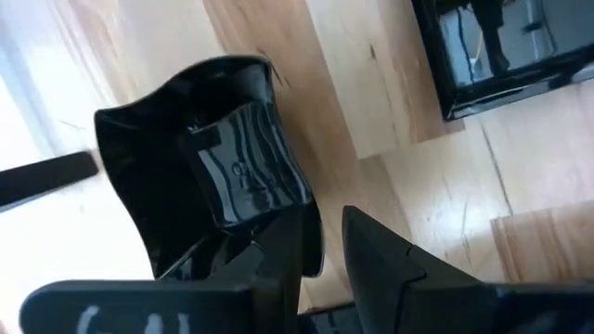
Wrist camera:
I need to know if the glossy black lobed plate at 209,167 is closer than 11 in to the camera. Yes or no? Yes
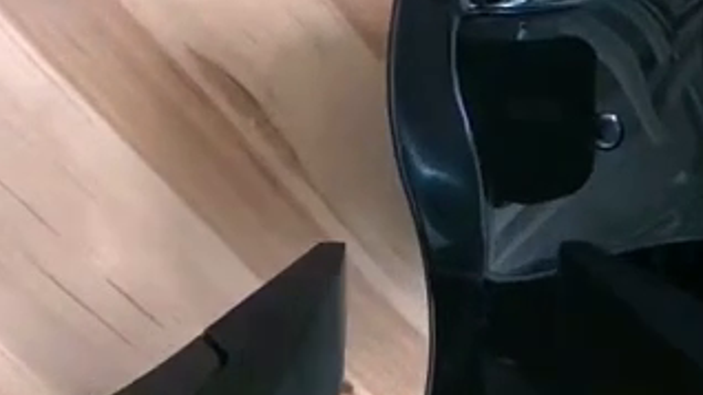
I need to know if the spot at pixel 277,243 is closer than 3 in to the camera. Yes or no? No
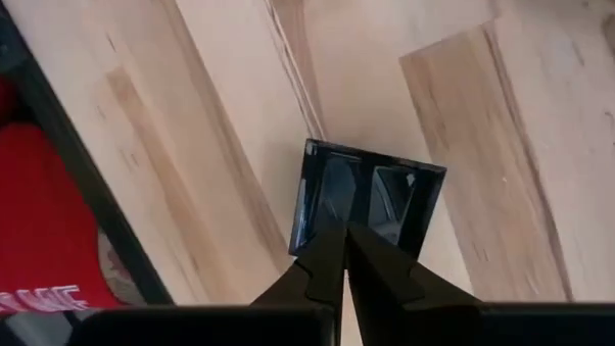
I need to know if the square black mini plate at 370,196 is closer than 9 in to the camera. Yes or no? Yes
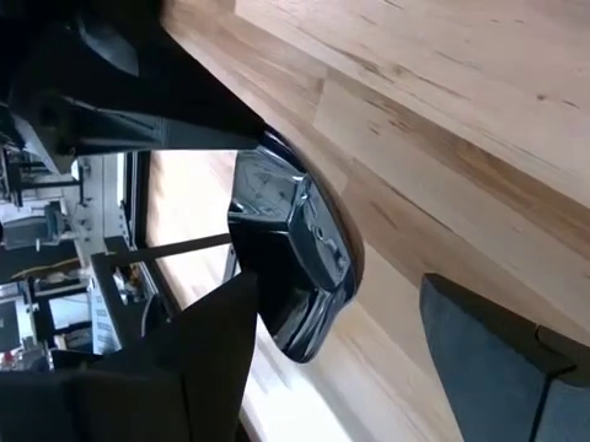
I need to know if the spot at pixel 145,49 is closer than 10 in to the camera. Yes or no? Yes
